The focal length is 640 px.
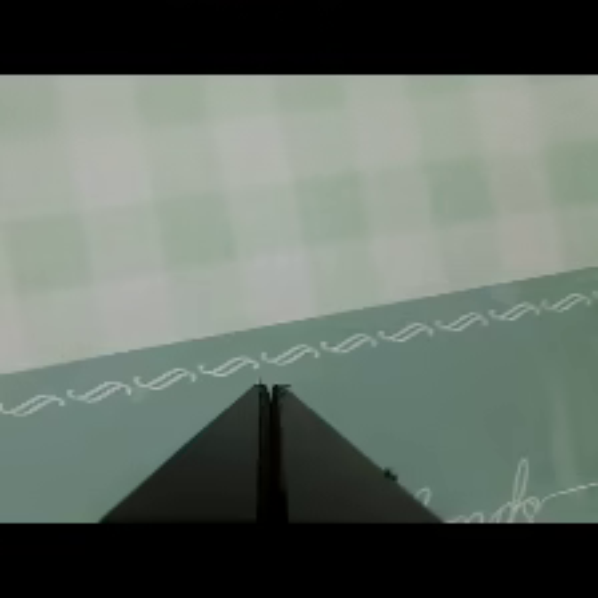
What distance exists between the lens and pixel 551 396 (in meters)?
0.397

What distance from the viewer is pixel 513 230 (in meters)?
0.398

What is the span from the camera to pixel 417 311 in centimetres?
38.3

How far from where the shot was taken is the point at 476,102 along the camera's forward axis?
0.393m

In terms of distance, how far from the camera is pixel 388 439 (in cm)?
37.6

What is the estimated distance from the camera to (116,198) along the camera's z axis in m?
0.351

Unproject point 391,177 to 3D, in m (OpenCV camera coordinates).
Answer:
(0.067, -0.079, 0.383)

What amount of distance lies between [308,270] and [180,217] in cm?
7.9

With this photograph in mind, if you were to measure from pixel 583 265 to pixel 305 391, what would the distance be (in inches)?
7.72

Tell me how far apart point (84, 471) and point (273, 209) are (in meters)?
0.178

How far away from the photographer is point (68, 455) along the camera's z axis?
342 mm

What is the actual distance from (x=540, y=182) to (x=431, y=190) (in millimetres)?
74

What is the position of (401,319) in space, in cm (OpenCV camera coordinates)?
(7.3, 0.6, 38.1)

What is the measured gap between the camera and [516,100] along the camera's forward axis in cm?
39.8

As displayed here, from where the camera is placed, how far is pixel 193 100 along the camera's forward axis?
0.360 metres

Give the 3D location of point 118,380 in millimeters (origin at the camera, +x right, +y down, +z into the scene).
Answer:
(-87, 39, 349)

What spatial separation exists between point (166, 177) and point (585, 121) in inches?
10.43

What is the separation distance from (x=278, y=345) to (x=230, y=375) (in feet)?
0.105
